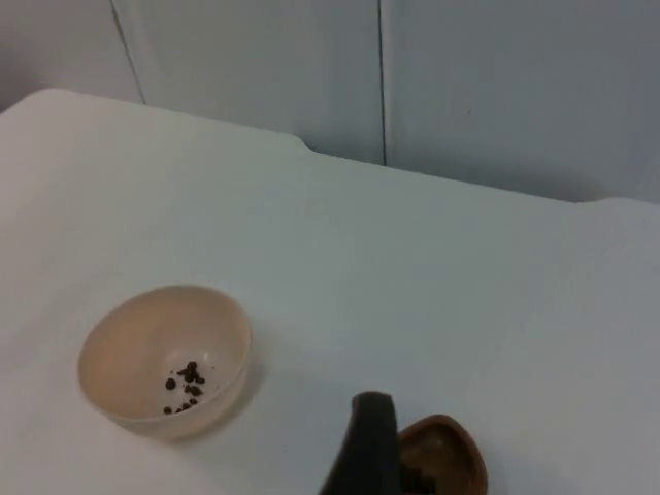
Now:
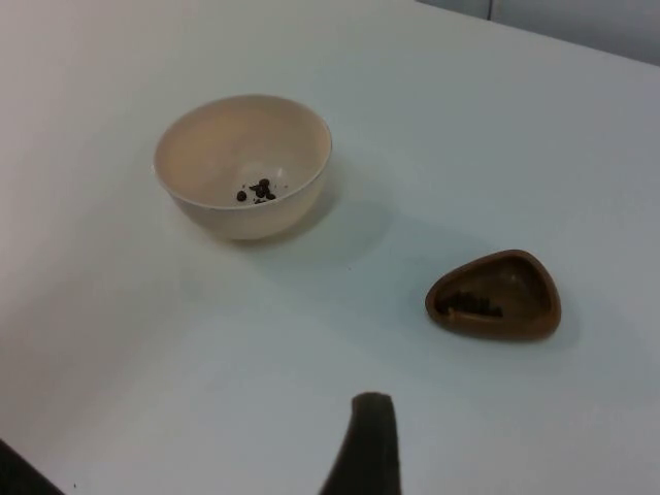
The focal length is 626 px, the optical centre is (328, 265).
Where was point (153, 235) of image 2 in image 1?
[84, 442]
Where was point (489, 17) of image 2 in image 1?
[385, 159]
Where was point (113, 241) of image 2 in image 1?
[45, 455]
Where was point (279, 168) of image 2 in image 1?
[205, 352]
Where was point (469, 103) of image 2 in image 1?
[377, 254]
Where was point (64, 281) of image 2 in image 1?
out of view
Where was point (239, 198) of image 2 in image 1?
[169, 387]
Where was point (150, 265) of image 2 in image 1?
[84, 478]
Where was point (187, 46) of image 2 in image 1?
[103, 223]
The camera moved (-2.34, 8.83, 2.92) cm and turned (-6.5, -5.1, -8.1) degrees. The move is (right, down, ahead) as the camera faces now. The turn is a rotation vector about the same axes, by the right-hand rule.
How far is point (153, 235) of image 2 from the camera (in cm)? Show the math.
Match in image 1: (84, 442)
Lens distortion: small
With the camera's turn undone = (84, 442) rotated by (6.5, 5.1, 8.1) degrees = (134, 333)
Parallax in y = 333 - 235 = 98 px
Pixels from centre = 333 - 265 = 68 px
Depth = (focal length * move down - pixels from centre * move ahead) / parallax = (626 * 8.83 - 68 * 2.92) / 98 = (5527.58 - 198.56) / 98 = 5329.02 / 98 = 54.4 cm
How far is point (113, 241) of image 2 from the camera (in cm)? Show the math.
Match in image 1: (45, 455)
Lens distortion: small
With the camera's turn undone = (45, 455) rotated by (6.5, 5.1, 8.1) degrees = (98, 339)
Parallax in y = 339 - 241 = 98 px
Pixels from centre = 339 - 265 = 74 px
Depth = (focal length * move down - pixels from centre * move ahead) / parallax = (626 * 8.83 - 74 * 2.92) / 98 = (5527.58 - 216.08) / 98 = 5311.5 / 98 = 54.2 cm
